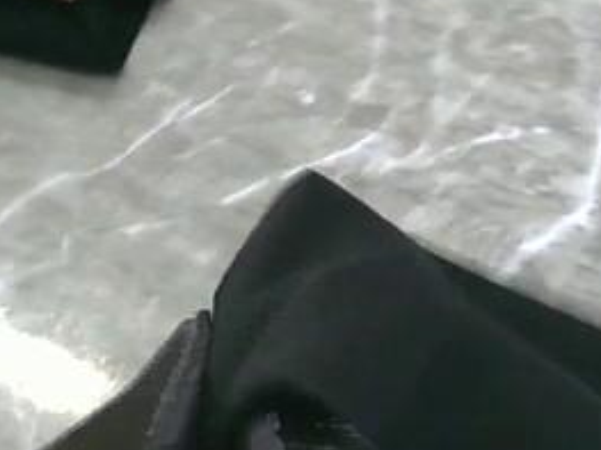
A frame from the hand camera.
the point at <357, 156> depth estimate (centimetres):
41
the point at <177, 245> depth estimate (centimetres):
38
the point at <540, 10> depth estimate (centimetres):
47
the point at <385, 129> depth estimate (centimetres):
42
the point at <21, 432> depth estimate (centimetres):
34
